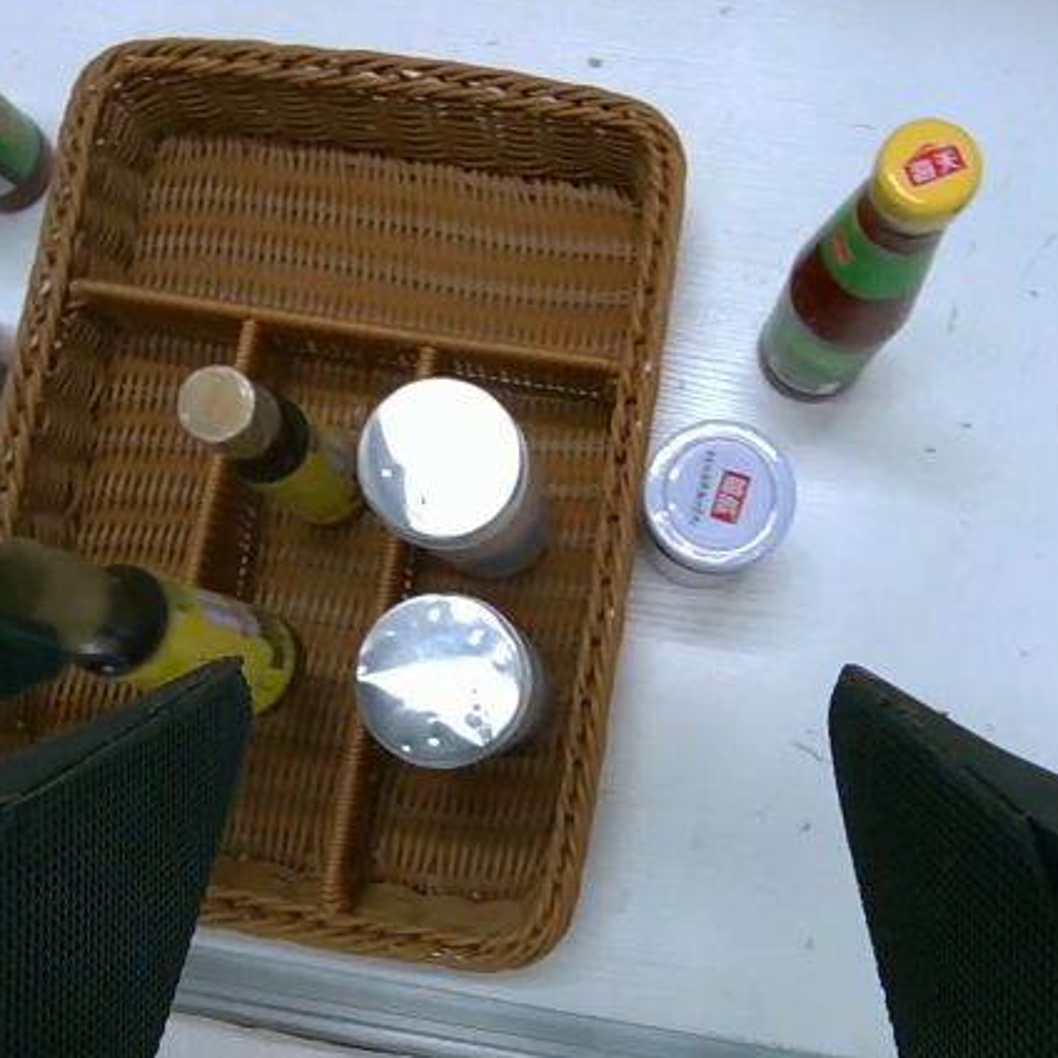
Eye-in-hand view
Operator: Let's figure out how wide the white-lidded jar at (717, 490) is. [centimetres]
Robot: About 6.0 cm, judging by the image.
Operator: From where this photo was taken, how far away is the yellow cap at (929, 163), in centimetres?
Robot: Close to 31.2 cm.
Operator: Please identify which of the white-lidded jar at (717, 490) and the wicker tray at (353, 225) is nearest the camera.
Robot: Pretty sure it's the white-lidded jar.
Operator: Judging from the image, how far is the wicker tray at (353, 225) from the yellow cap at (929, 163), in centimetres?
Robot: Just about 30.1 cm.
